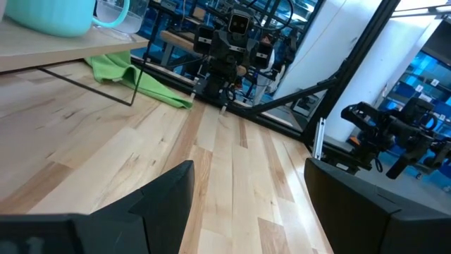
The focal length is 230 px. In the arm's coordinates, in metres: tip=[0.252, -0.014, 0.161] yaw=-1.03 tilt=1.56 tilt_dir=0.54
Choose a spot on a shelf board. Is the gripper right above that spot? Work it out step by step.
Shelf board: pixel (32, 49)
Where the gripper would land: below the image
Gap right in the image ≈ -0.182 m
Gap up in the image ≈ 0.106 m
Image right, in the arm's axes = (cos(yaw), sin(yaw)) = (cos(-1.03), sin(-1.03)) = (0.515, -0.857)
Image up, in the arm's axes = (-sin(yaw), cos(yaw)) = (0.857, 0.515)
Move = gap right × image right + gap up × image up = -0.182 × (0.515, -0.857) + 0.106 × (0.857, 0.515) = (-0.003, 0.211) m
Target = tip + move = (0.252, -0.014) + (-0.003, 0.211) = (0.249, 0.197) m
Length of the move = √((-0.003)² + 0.211²) = 0.211 m
Lined up (within 0.02 m)? 0.211 ≥ 0.02, so no
